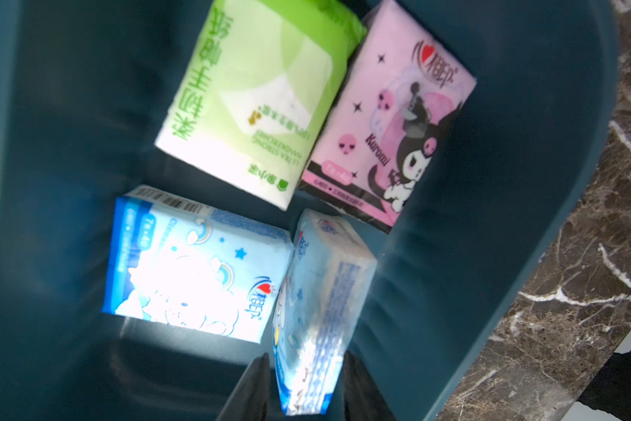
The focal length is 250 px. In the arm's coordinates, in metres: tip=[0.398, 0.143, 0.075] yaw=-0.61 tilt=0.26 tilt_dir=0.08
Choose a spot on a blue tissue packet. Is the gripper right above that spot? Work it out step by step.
Blue tissue packet: at (190, 265)
Going straight down, the gripper lands at: (301, 352)
Gap right in the image ≈ -0.044 m
Gap up in the image ≈ 0.030 m
Image right, in the arm's axes = (cos(yaw), sin(yaw)) = (cos(-0.61), sin(-0.61)) = (0.820, -0.573)
Image up, in the arm's axes = (-sin(yaw), cos(yaw)) = (0.573, 0.820)
Move = gap right * image right + gap up * image up = -0.044 * (0.820, -0.573) + 0.030 * (0.573, 0.820) = (-0.019, 0.050) m
New position = tip + move = (0.398, 0.143) + (-0.019, 0.050) = (0.379, 0.193) m
Distance to move = sqrt((-0.019)^2 + 0.050^2) = 0.053 m
Lined up (within 0.02 m)? 0.053 >= 0.02, so no
